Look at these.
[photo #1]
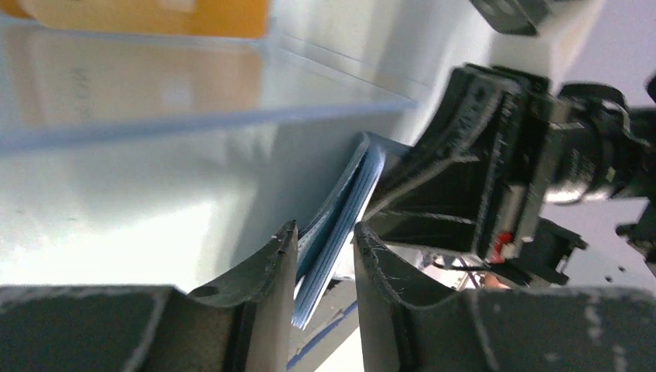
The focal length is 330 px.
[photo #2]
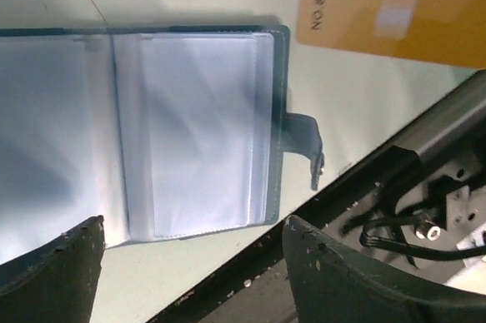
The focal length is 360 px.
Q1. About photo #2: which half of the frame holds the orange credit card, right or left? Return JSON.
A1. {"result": "right"}

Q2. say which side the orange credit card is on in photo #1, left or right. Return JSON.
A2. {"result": "left"}

